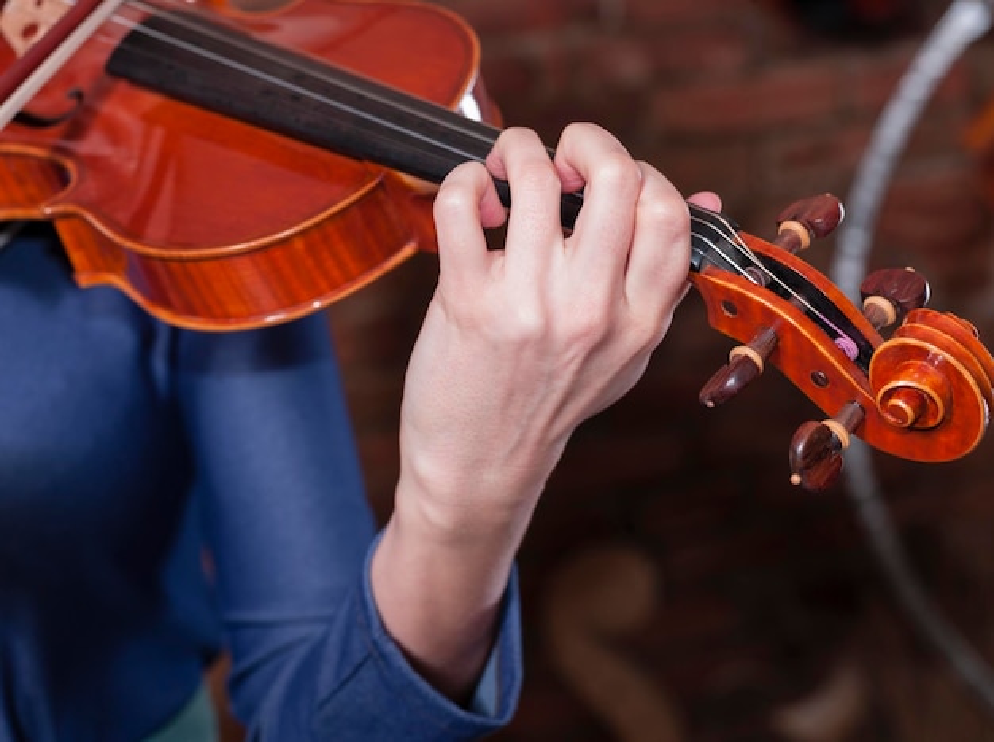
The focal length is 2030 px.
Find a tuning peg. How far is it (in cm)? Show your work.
Position in the image: (823, 448)
Edge pixels: (797, 483), (855, 402)
Span in pixels = sqrt((855 - 797)**2 + (483 - 402)**2) = 100 px
Physical span ~ 3.6 cm
Depth = focal length * physical span / span in pixels = 2030 * 3.6 / 100 = 73.1 cm
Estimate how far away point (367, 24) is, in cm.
100.5
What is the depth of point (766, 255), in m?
0.794
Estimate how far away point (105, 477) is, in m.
0.951
